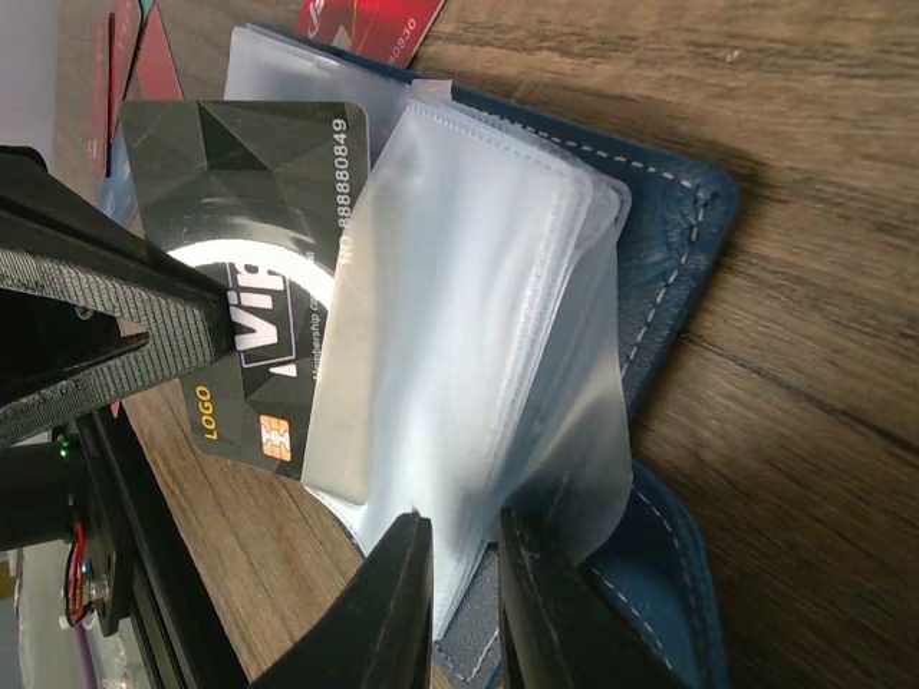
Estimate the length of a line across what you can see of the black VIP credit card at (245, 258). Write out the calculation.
True span ≈ 8.4 cm
Opposite edges: (245, 102), (245, 461)
Apparent span = 461 - 102 = 359 px
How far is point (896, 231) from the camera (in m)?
0.061
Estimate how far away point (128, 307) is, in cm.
11.9
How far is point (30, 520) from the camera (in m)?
0.328
